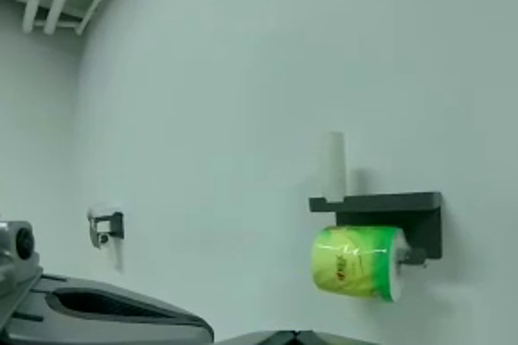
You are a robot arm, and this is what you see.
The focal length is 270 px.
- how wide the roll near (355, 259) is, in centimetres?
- 10.3 centimetres
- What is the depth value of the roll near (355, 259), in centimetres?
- 30.4 centimetres
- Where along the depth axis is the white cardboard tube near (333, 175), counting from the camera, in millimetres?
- 368 millimetres
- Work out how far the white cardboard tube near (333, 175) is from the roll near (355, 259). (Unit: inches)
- 4.8 inches
